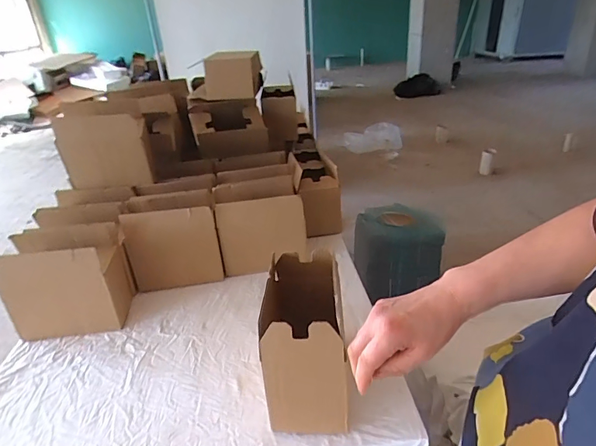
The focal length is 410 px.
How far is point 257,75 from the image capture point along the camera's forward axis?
4.866 ft

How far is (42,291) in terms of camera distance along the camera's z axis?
901mm

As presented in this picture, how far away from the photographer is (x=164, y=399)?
0.769 metres

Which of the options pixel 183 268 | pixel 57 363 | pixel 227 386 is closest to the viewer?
pixel 227 386

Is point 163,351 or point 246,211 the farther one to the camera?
point 246,211

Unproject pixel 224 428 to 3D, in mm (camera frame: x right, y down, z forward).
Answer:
(-127, 355, 700)

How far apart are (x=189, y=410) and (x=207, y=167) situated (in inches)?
34.09

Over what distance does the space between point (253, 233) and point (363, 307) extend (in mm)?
346

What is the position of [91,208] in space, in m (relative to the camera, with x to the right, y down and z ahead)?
(-0.534, -0.039, 1.050)

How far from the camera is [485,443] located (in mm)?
366

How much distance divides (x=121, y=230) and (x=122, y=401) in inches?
16.66

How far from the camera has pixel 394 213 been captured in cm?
169.5

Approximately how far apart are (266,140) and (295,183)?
0.204m

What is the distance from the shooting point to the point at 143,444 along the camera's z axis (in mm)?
685

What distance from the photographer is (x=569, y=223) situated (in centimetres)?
40.6

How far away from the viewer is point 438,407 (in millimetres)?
1199

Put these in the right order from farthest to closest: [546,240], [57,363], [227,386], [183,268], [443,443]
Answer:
1. [443,443]
2. [183,268]
3. [57,363]
4. [227,386]
5. [546,240]

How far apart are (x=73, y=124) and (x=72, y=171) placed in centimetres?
15.3

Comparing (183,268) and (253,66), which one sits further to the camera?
(253,66)

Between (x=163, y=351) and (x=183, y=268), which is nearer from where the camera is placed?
(x=163, y=351)

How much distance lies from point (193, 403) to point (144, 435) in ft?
0.308

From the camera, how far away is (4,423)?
2.472 feet

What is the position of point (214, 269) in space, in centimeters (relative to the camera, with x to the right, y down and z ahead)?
(-23.0, 12.7, 111.4)
